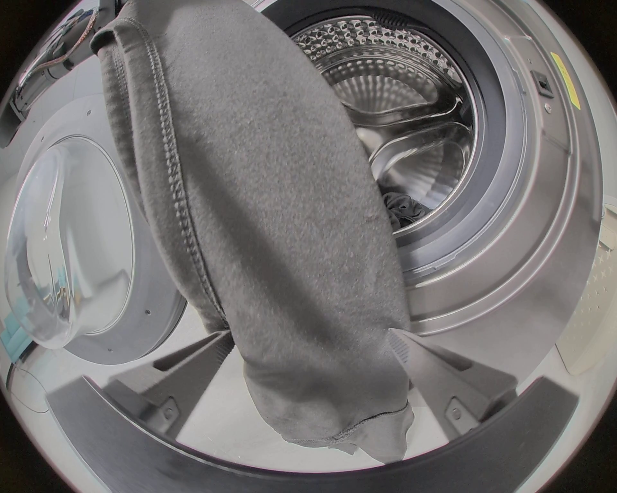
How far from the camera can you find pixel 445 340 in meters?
0.132

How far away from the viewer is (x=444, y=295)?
0.405 ft

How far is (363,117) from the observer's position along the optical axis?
30.2cm

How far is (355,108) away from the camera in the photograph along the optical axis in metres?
0.303

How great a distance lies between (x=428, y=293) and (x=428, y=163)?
0.331 meters

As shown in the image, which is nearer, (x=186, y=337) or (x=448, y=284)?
(x=448, y=284)

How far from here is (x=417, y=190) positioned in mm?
335

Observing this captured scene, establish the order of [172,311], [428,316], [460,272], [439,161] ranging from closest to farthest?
[460,272] → [428,316] → [172,311] → [439,161]

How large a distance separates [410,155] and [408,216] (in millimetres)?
157

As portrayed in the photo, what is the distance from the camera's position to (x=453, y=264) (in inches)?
4.43

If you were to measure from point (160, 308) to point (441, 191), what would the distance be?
0.572 metres

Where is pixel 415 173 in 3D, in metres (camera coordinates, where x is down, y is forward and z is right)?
(-0.167, 0.322, 0.245)

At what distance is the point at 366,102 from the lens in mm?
292

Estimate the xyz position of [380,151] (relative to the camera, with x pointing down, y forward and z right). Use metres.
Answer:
(-0.208, 0.318, 0.157)

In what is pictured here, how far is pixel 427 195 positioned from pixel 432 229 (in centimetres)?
25.6

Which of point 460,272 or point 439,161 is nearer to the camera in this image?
point 460,272

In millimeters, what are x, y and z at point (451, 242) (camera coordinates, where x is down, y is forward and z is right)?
(-3, 111, 116)

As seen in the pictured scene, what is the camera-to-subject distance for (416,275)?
0.434 ft

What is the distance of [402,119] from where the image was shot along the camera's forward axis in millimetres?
276

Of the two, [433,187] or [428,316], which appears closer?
[428,316]

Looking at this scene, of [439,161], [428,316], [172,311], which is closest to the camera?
[428,316]

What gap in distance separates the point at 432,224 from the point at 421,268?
59 mm

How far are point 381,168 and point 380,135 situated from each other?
0.241 feet
